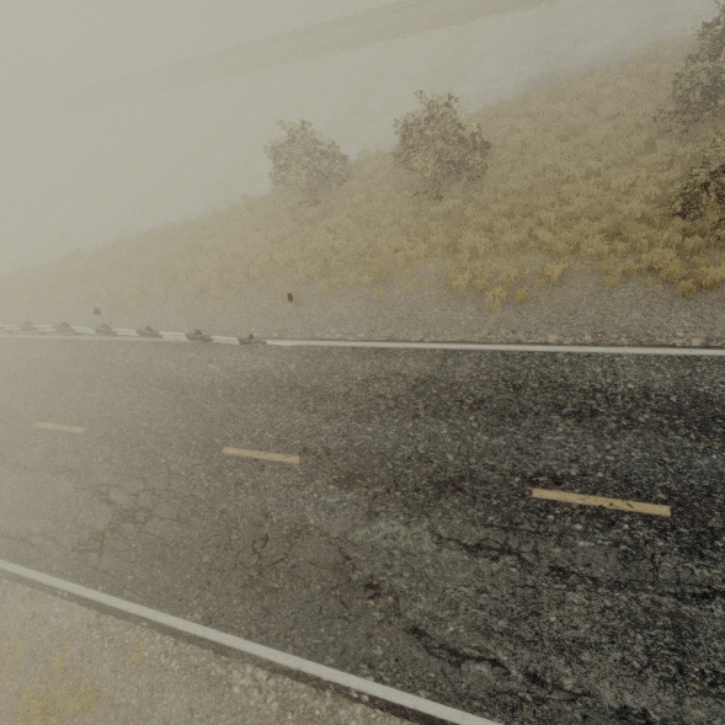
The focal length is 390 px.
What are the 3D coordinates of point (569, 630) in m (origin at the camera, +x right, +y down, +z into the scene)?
(3.34, 4.33, 6.35)

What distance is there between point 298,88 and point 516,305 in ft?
87.0

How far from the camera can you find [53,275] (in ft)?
64.1

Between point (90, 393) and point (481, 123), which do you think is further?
point (481, 123)

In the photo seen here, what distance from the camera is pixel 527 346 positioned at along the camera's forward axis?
9722 millimetres

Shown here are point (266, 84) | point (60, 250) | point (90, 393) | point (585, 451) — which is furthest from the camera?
point (266, 84)

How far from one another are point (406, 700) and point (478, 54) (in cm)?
2912

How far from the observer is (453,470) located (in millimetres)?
8308

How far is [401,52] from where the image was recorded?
1044 inches

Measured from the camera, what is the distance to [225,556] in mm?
8659

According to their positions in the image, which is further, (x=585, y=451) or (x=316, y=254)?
(x=316, y=254)

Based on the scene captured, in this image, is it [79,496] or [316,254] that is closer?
[79,496]

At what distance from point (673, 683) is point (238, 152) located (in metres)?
27.9

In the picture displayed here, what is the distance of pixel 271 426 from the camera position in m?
10.3

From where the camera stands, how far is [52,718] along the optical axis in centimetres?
786

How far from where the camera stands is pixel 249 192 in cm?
1996

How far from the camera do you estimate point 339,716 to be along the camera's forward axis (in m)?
6.73

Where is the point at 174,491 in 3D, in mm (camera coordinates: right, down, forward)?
(-4676, 3210, 9955)

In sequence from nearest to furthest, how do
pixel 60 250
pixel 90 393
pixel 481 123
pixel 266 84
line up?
pixel 90 393, pixel 481 123, pixel 60 250, pixel 266 84

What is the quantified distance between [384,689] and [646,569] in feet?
15.8

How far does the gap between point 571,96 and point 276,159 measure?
12.4 meters

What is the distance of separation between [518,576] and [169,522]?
7781 millimetres

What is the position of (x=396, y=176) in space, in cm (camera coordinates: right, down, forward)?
(141, -756, 1586)
